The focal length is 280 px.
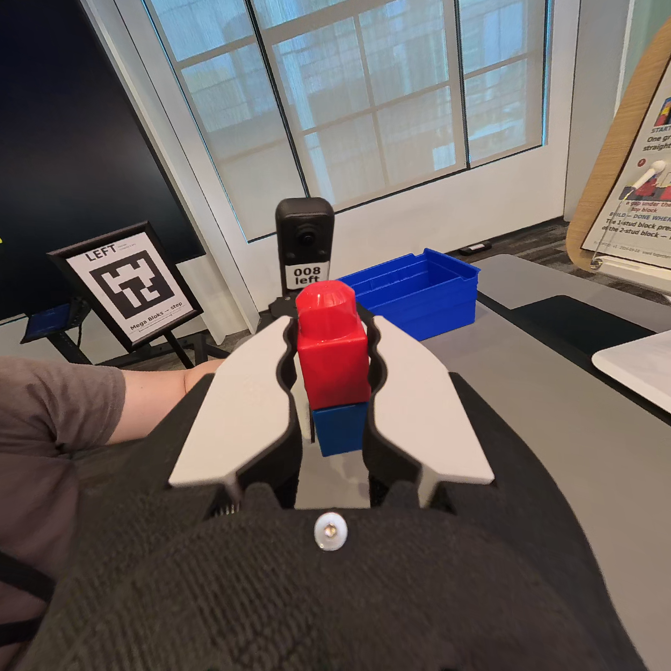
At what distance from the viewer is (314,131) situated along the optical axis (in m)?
2.471

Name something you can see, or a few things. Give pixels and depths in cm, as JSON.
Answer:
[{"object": "red block", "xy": [332, 355], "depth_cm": 12.5}]

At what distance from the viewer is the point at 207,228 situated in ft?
8.013

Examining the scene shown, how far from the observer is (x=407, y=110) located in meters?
2.467

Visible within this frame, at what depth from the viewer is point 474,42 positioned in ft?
7.552

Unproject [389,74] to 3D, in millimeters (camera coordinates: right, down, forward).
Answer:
(451, -2174, 2349)

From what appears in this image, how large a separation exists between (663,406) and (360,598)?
16.09 inches

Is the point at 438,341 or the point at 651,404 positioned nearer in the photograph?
the point at 651,404

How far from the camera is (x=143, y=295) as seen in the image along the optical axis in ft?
2.769

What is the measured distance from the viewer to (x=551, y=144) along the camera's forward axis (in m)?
2.611

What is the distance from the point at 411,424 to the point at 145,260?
983 mm

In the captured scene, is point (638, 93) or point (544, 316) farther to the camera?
point (544, 316)

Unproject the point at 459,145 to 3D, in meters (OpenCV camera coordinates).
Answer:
(1.154, -1.760, 2.614)

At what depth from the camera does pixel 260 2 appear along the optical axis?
6.882 feet

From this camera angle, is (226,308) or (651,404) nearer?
(651,404)

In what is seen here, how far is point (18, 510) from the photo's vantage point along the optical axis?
28.4 centimetres

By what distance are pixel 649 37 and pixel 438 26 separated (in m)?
1.551

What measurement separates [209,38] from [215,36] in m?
0.050
